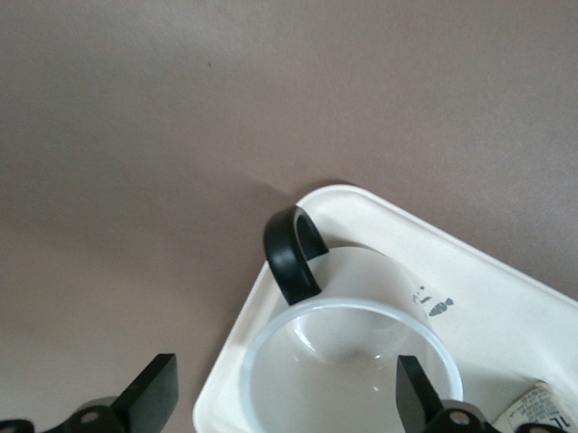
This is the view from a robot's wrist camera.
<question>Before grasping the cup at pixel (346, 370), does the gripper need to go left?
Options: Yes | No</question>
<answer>No</answer>
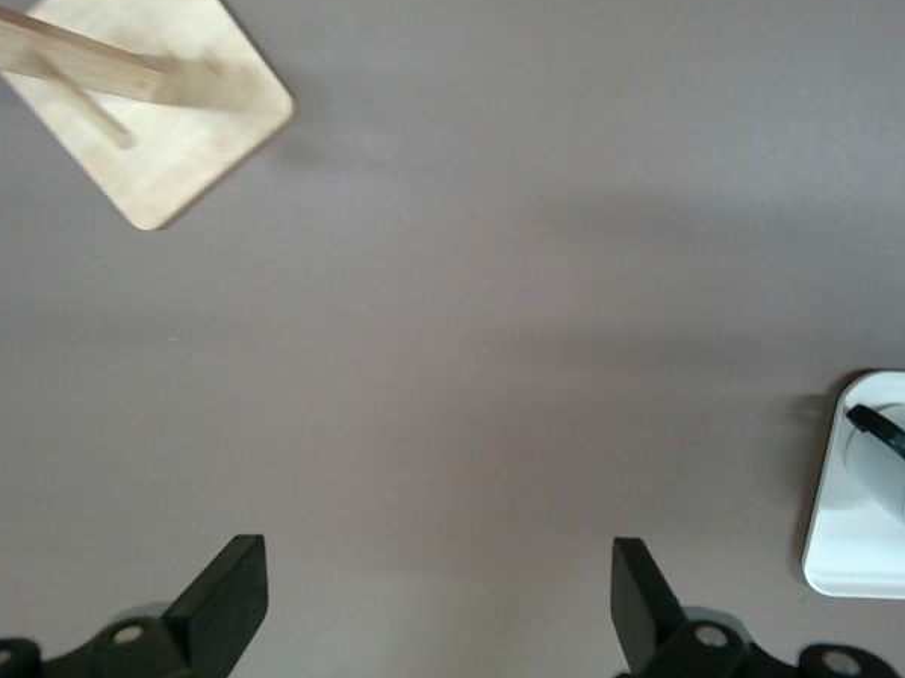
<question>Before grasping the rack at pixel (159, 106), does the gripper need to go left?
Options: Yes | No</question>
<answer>Yes</answer>
